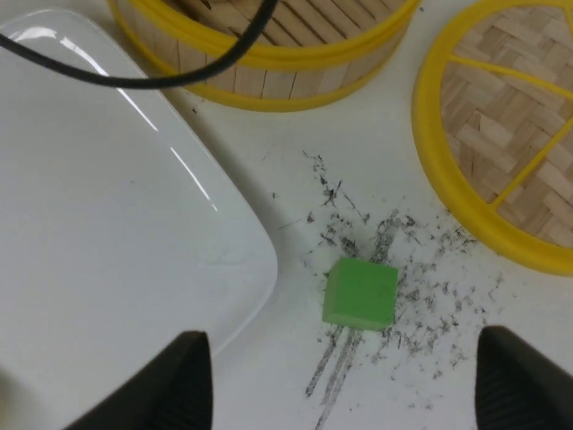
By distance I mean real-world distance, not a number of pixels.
**Question:** Say how far pixel (228, 111) is from pixel (158, 305). Reply in plain English.
**Answer:** Roughly 140 millimetres.

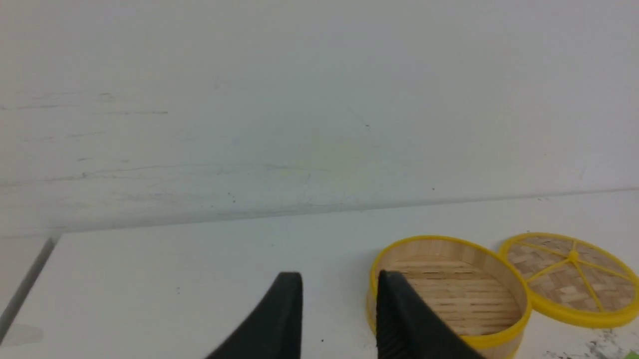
**Question:** Say how far pixel (376, 158) is from pixel (17, 270). Reply in plain English.
**Answer:** Roughly 639 millimetres.

